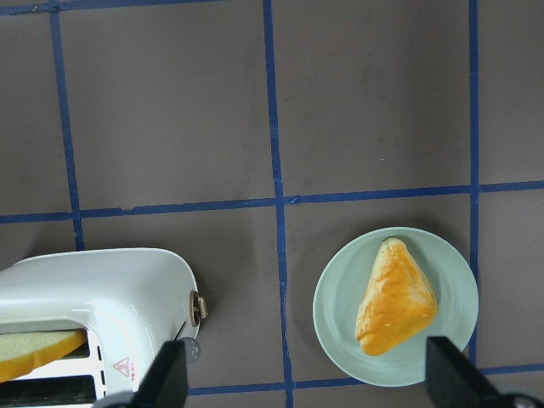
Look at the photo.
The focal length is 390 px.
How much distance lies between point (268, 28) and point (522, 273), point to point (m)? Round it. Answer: 0.43 m.
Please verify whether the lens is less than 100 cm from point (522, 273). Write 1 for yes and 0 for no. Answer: 1
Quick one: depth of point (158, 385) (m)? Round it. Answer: 0.11 m.
